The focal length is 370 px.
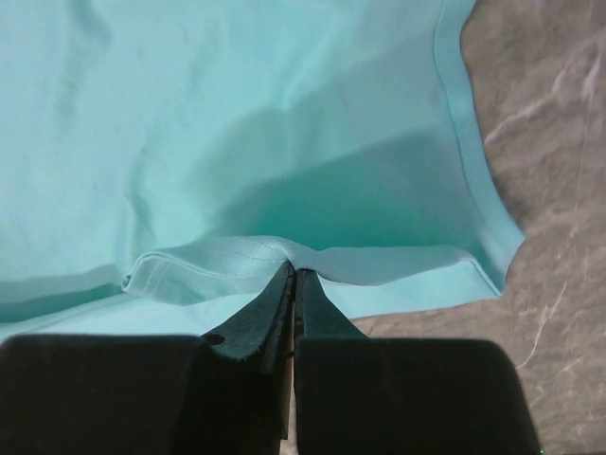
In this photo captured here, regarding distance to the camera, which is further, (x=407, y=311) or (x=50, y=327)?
(x=50, y=327)

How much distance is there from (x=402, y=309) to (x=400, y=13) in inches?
7.70

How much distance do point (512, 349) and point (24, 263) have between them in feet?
1.416

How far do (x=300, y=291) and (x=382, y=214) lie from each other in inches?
6.15

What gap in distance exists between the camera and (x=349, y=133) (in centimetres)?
23.4

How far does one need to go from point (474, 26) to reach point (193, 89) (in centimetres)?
16.9

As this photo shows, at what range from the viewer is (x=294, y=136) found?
0.241 meters

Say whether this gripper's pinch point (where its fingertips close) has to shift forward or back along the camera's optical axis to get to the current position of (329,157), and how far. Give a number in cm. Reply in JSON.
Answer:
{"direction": "forward", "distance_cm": 9.4}

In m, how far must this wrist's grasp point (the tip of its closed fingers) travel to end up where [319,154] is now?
0.115

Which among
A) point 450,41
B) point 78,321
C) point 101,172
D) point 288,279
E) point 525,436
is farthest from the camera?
point 78,321

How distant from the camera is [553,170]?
22.3 centimetres

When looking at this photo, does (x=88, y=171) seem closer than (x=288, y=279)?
No

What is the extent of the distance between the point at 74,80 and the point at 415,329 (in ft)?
1.008

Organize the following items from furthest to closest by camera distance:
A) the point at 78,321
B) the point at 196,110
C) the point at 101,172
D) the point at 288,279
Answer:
the point at 78,321
the point at 101,172
the point at 196,110
the point at 288,279

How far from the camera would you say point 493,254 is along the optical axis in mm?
252

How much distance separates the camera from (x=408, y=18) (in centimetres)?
19.9

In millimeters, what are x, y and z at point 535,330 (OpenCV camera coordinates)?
(170, 79, 279)

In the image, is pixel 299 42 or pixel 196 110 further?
pixel 196 110

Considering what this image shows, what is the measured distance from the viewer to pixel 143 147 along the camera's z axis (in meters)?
0.263

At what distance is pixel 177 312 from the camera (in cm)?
31.9

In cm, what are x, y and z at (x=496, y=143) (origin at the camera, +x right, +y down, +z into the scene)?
(11.2, -4.9, 22.2)

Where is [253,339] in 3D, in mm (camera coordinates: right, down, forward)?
(-11, 23, 75)

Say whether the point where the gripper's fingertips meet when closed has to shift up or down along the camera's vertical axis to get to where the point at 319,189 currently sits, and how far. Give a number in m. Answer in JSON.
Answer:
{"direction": "up", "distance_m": 0.043}

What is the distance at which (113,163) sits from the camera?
274mm

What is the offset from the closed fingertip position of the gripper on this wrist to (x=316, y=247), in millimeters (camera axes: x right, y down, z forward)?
(10, -2, 124)

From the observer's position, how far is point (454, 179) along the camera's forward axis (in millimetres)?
236

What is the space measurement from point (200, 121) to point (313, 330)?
20.4 centimetres
